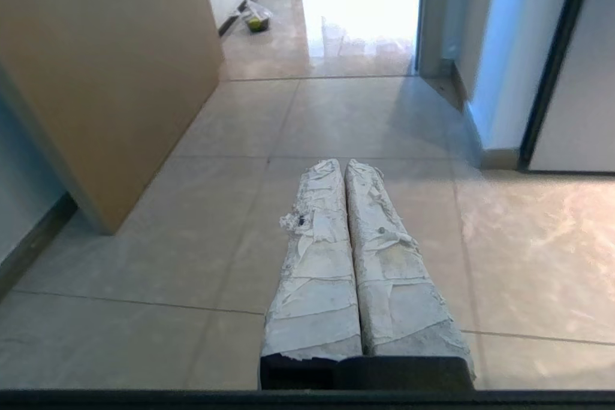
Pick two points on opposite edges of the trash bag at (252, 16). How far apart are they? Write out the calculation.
True size ≈ 17.2 cm
Edges: (243, 11), (268, 25)
Size in pixels = sqrt((268 - 243)^2 + (25 - 11)^2) = 29 px
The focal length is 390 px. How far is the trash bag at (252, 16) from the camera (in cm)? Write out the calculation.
Depth = focal length * true size / size in pixels = 390 * 17.2 / 29 = 231.3 cm
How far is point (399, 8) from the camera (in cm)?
242.5
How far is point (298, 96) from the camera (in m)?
1.699
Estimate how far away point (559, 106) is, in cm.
100.7
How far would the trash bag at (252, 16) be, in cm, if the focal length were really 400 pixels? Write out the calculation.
Depth = focal length * true size / size in pixels = 400 * 17.2 / 29 = 237.2 cm
